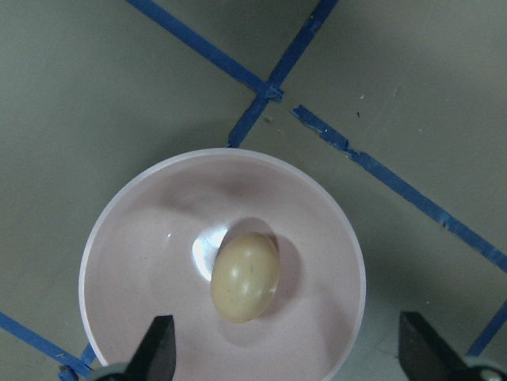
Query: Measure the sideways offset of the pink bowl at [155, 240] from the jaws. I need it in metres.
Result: 0.076 metres left.
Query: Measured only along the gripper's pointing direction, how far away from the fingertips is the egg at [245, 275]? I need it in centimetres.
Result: 5.7 centimetres.
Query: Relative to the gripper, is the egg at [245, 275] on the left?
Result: Yep.
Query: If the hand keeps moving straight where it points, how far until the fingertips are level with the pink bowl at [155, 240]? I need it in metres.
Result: 0.076 metres.
